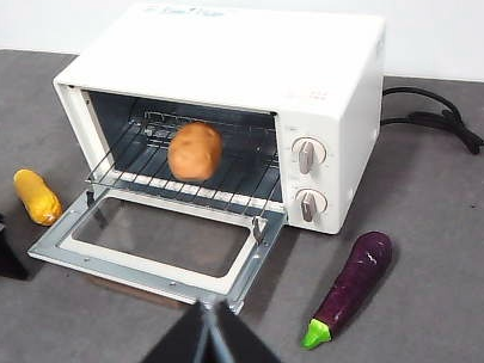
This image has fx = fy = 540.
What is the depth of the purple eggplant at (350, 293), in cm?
58.6
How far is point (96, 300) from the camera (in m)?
0.67
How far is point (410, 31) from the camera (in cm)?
85.1
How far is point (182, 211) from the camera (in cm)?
72.3
